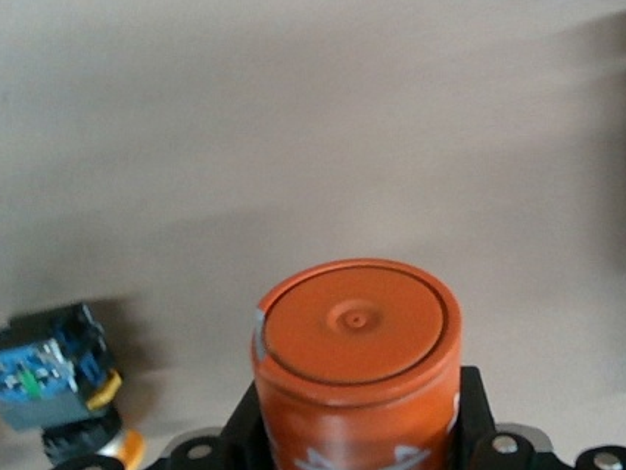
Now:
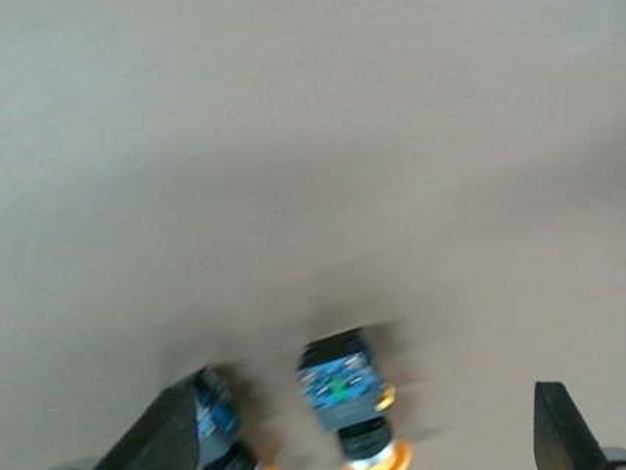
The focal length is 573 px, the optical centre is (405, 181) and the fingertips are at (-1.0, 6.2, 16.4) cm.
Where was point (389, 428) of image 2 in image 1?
[119, 422]
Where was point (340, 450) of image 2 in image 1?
[44, 451]
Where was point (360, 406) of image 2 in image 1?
[58, 406]
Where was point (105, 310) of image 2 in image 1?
out of view
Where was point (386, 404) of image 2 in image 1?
[106, 399]
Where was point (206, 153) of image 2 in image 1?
out of view
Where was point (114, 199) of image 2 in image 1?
out of view
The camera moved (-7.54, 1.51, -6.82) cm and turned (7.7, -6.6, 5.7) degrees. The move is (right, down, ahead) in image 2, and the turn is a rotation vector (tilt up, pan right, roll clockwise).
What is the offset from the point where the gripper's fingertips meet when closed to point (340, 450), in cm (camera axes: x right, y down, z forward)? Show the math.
Match in image 1: (44, 451)
Lens distortion: small
With the camera's turn undone = (44, 451) rotated by (-7.7, 6.6, -5.7) degrees = (139, 564)
Shift in x = 139 - 340 = -201 px
Pixels from centre = 139 - 405 = -266 px
Depth = (focal length * move right - pixels from centre * move ahead) / shift = (573 * (-7.54) - (-266) * (-6.82)) / (-201) = (-4320.42 - 1814.12) / (-201) = -6134.54 / (-201) = 30.5 cm
Right of the camera = (x - centre x) * depth / focal length = (340 - 405) * 30.5 / 573 = -3.5 cm
Down from the camera = (y - centre y) * depth / focal length = (450 - 181) * 30.5 / 573 = 14.3 cm
Offset = (right, down, depth) - fingertips = (-3.5, 14.3, 30.5) - (-1.0, 6.2, 16.4) = (-2.5, 8.1, 14.1) cm
Between the fingers? no
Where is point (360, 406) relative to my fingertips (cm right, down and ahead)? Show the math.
Match in image 1: (58, 406)
Lens distortion: small
With the camera's turn undone = (58, 406) rotated by (-7.7, 6.6, -5.7) degrees = (151, 515)
Shift in x = 151 - 360 = -209 px
Pixels from centre = 151 - 405 = -254 px
Depth = (focal length * move right - pixels from centre * move ahead) / shift = (573 * (-7.54) - (-254) * (-6.82)) / (-209) = (-4320.42 - 1732.28) / (-209) = -6052.7 / (-209) = 29.0 cm
Right of the camera = (x - centre x) * depth / focal length = (360 - 405) * 29.0 / 573 = -2.3 cm
Down from the camera = (y - centre y) * depth / focal length = (406 - 181) * 29.0 / 573 = 11.4 cm
Offset = (right, down, depth) - fingertips = (-2.3, 11.4, 29.0) - (-1.0, 6.2, 16.4) = (-1.3, 5.2, 12.6) cm
Between the fingers? no
